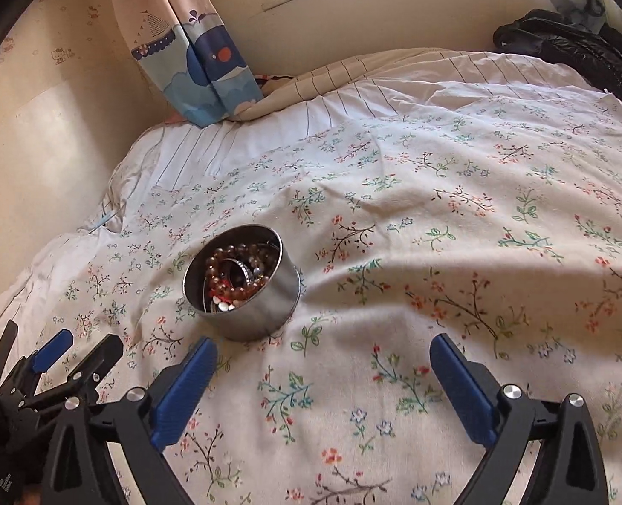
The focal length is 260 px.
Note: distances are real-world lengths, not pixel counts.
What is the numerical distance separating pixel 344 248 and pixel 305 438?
0.148 metres

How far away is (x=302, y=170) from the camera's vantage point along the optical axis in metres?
0.363

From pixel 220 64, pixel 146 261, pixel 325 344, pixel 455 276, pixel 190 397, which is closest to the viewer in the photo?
pixel 190 397

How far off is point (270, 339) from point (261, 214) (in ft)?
0.490

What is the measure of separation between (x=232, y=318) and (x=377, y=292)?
0.357ft

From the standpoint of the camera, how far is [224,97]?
767 millimetres

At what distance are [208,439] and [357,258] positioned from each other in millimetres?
183

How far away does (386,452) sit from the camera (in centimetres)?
10.5

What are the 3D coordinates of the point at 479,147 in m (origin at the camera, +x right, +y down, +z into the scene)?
(0.190, -0.124, 0.238)

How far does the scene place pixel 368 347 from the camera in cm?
15.7

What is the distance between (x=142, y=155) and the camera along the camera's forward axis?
665mm

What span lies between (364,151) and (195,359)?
32.8 cm

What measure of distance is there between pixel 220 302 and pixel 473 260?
0.639 ft

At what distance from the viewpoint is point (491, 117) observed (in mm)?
307

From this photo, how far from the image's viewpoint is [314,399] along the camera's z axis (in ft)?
0.487

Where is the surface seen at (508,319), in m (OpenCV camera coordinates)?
(0.120, 0.040, 0.123)

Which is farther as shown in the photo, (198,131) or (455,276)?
(198,131)

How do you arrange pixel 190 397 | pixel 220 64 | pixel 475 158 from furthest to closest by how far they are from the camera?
pixel 220 64
pixel 475 158
pixel 190 397

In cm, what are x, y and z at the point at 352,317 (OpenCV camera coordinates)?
(2.8, 4.4, 17.4)

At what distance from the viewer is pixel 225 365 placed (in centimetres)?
19.5

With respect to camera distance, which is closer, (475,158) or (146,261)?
(475,158)

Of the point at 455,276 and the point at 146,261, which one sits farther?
the point at 146,261

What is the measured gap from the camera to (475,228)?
166 mm
